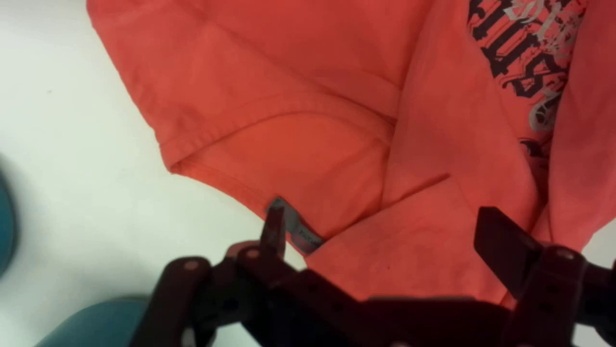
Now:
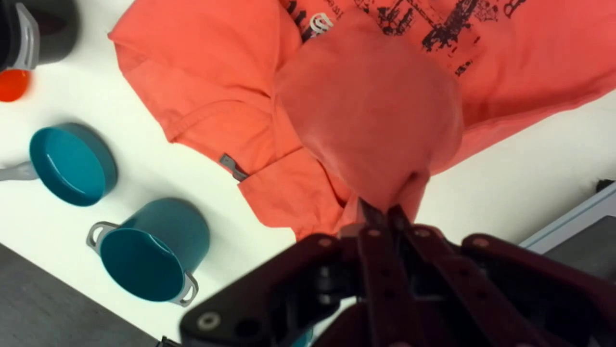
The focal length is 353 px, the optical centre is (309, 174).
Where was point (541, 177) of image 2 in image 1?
out of view
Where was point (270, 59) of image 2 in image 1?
[410, 13]
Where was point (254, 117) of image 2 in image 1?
[351, 125]
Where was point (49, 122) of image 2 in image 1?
out of view
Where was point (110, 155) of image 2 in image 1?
[11, 206]
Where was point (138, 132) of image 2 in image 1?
[93, 154]
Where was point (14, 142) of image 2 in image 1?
out of view
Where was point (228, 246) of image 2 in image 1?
out of view
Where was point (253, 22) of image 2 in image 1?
out of view
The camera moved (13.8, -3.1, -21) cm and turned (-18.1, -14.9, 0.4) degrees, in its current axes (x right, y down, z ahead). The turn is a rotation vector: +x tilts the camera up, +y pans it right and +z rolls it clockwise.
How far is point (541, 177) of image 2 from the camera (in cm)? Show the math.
In image 1: out of view, so can't triangulate
Depth ~ 35.3 cm
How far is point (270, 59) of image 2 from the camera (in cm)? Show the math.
In image 1: (410, 13)
Lens distortion: small
Corrected for the turn = (410, 13) rotated by (18.1, 14.9, -0.4) degrees = (563, -192)
Shift in x = 563 - 270 = 293 px
Pixels from centre = 563 - 309 = 254 px
Depth = (focal length * move right - pixels from centre * move ahead) / shift = (353 * 13.8 - 254 * (-21)) / 293 = (4871.4 - (-5334)) / 293 = 10205.4 / 293 = 34.8 cm
